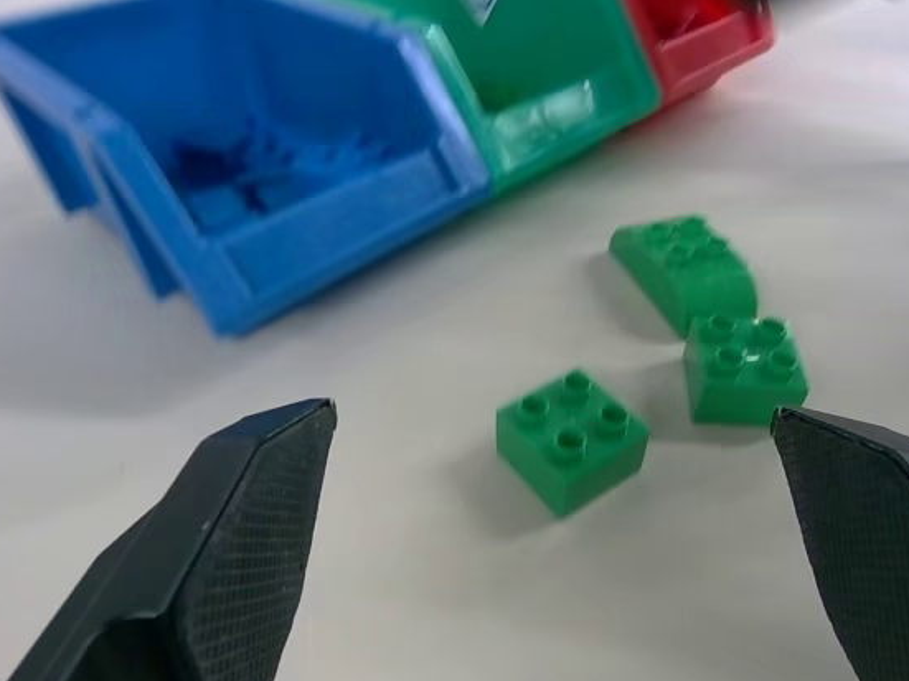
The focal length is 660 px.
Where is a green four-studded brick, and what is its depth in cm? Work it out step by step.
Position in the image: (746, 373)
Endpoints: (743, 425), (749, 321)
Size in pixels = √((749 - 743)² + (425 - 321)²) = 104 px
Physical size ≈ 3.5 cm
Depth = focal length · physical size / size in pixels = 660 · 3.5 / 104 = 22.2 cm
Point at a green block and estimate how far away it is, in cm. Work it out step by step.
Position in the image: (569, 439)
Endpoints: (529, 394), (615, 485)
Size in pixels = √((615 - 529)² + (485 - 394)²) = 125 px
Physical size ≈ 3.7 cm
Depth = focal length · physical size / size in pixels = 660 · 3.7 / 125 = 19.5 cm
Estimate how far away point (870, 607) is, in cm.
7.6
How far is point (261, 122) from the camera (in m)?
0.32
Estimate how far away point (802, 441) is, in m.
0.10
